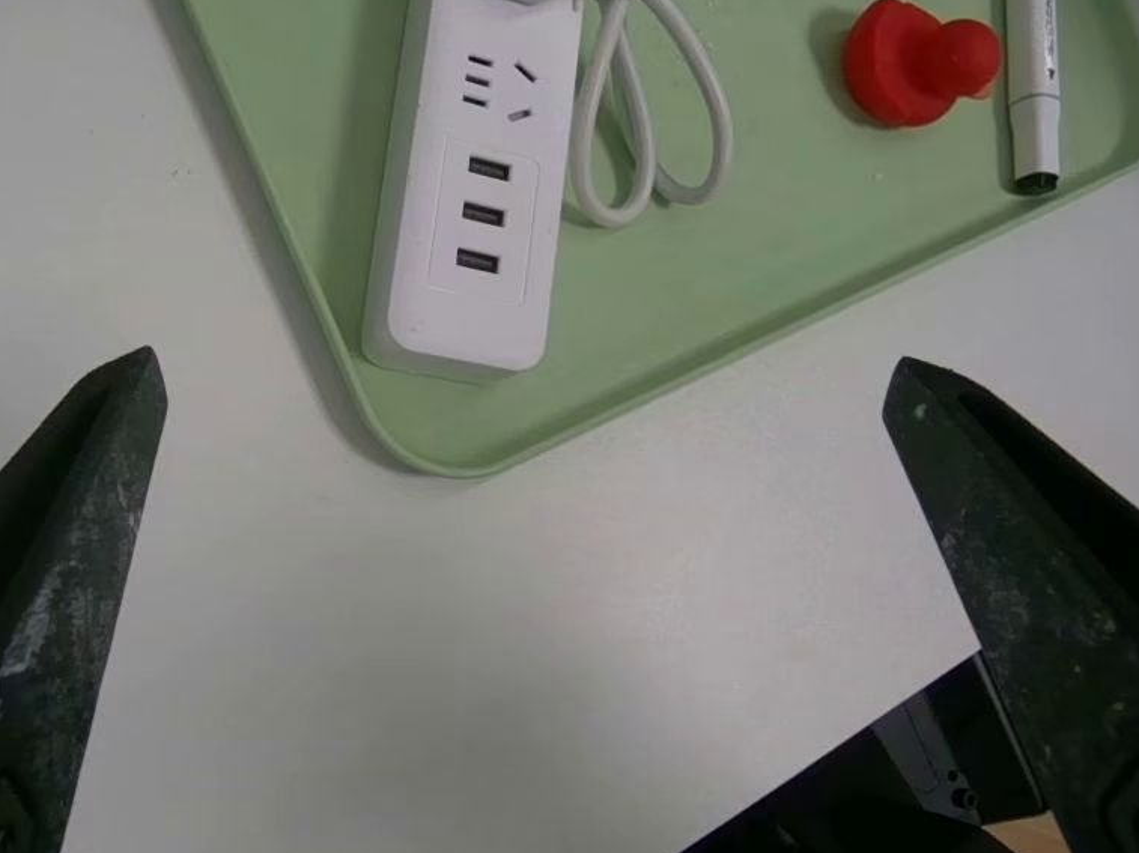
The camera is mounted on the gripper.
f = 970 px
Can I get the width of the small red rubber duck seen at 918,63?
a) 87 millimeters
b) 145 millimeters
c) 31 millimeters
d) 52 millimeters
d)
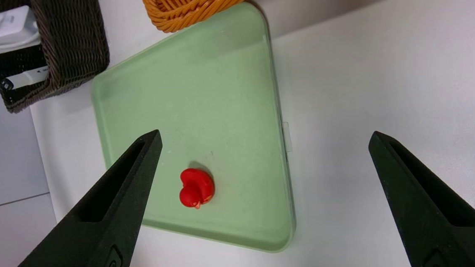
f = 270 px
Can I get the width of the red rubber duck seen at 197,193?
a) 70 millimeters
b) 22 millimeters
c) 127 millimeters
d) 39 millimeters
d)
